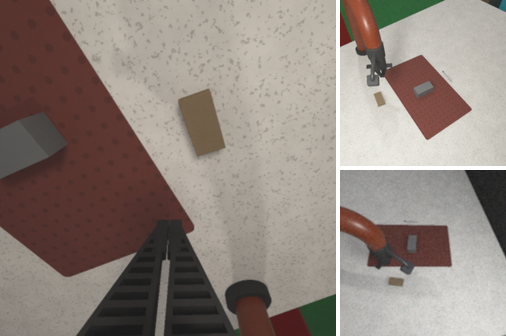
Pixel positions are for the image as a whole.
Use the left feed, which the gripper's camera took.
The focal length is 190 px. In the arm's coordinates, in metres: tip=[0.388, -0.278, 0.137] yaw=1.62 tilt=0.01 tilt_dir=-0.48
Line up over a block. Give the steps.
Block: pixel (11, 147)
Where the gripper would land: (176, 149)
Offset right in the image ≈ -0.172 m
Offset up in the image ≈ 0.016 m
Image right, in the arm's axes = (cos(yaw), sin(yaw)) = (cos(1.62), sin(1.62)) = (-0.049, 0.999)
Image up, in the arm's axes = (-sin(yaw), cos(yaw)) = (-0.999, -0.049)
Move = offset right · image right + offset up · image up = -0.172 · (-0.049, 0.999) + 0.016 · (-0.999, -0.049) = (-0.008, -0.173) m
Target = tip + move = (0.388, -0.278) + (-0.008, -0.173) = (0.380, -0.451) m
Distance to move = √((-0.008)² + (-0.173)²) = 0.173 m
Lined up before the move (within 0.02 m)? 0.173 ≥ 0.02, so no
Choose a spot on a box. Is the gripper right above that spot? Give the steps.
Box: pixel (202, 122)
Where the gripper would land: (176, 149)
Offset right in the image ≈ 0.030 m
Offset up in the image ≈ 0.043 m
Image right, in the arm's axes = (cos(yaw), sin(yaw)) = (cos(1.62), sin(1.62)) = (-0.049, 0.999)
Image up, in the arm's axes = (-sin(yaw), cos(yaw)) = (-0.999, -0.049)
Move = offset right · image right + offset up · image up = 0.030 · (-0.049, 0.999) + 0.043 · (-0.999, -0.049) = (-0.044, 0.028) m
Target = tip + move = (0.388, -0.278) + (-0.044, 0.028) = (0.344, -0.250) m
Distance to move = √((-0.044)² + 0.028²) = 0.052 m
Lined up (within 0.02 m)? 0.052 ≥ 0.02, so no
